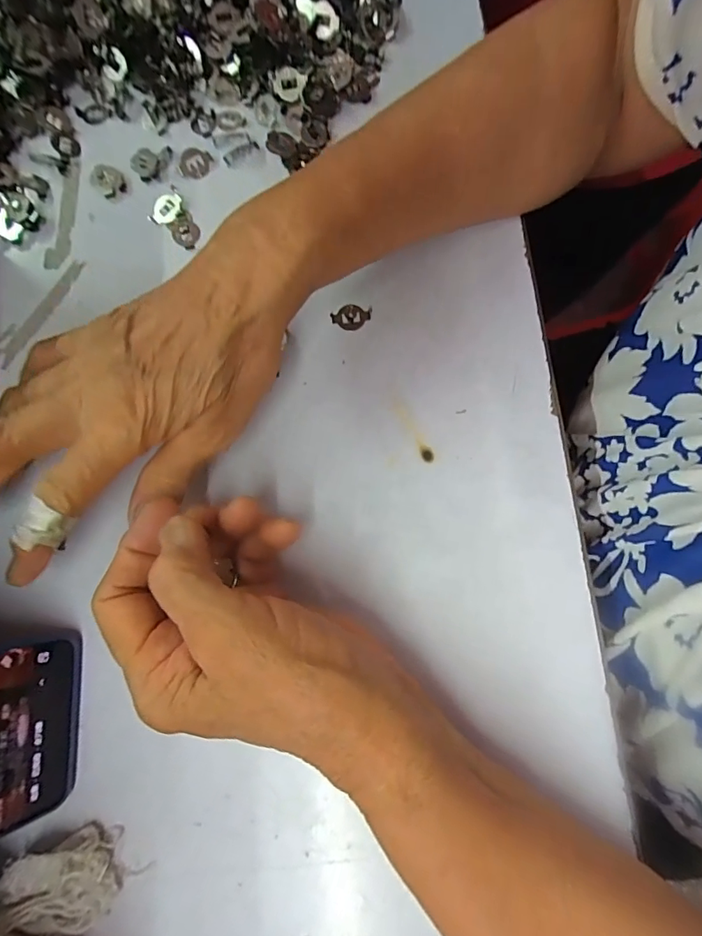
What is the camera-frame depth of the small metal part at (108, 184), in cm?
28.9
